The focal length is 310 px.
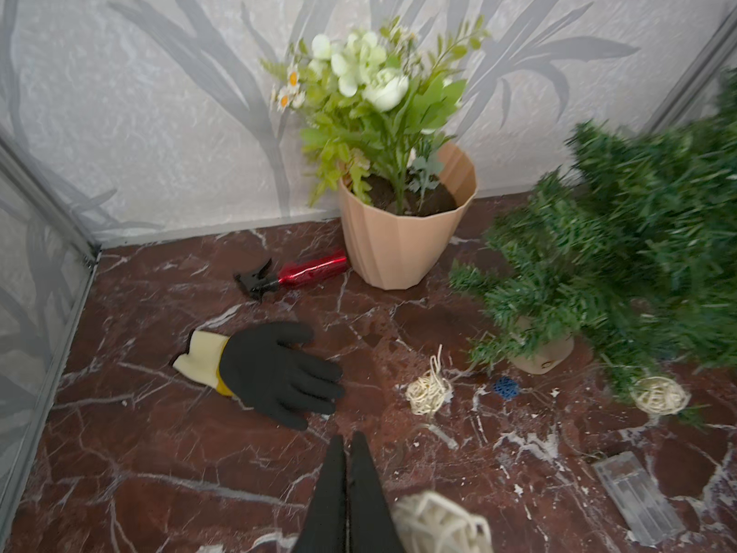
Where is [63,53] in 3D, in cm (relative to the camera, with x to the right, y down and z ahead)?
(-39.3, -27.0, 36.5)

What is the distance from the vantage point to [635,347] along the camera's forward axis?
1.059ft

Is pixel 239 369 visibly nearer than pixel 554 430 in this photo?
Yes

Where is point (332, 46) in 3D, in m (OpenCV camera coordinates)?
(-0.040, -0.229, 0.326)

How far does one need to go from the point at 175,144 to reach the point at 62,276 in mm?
309

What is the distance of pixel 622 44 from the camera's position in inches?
22.88

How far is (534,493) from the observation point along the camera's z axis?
39.8cm

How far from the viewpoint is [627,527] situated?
0.389m

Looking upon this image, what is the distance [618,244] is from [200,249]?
604mm

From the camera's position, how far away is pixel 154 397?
40.8 cm

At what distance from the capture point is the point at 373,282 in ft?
1.750

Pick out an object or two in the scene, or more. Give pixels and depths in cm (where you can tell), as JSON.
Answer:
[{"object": "red spray bottle", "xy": [308, 275], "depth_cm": 51.0}, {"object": "black glove", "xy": [280, 370], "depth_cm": 41.8}, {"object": "cream ball", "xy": [439, 524]}, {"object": "tree", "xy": [648, 269], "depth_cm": 28.6}]

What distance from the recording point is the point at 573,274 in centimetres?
35.8

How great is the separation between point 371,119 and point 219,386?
375mm

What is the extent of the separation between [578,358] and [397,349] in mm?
278

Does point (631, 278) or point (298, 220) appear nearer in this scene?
point (631, 278)

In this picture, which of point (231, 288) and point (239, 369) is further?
point (231, 288)

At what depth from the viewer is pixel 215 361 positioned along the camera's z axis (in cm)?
43.2
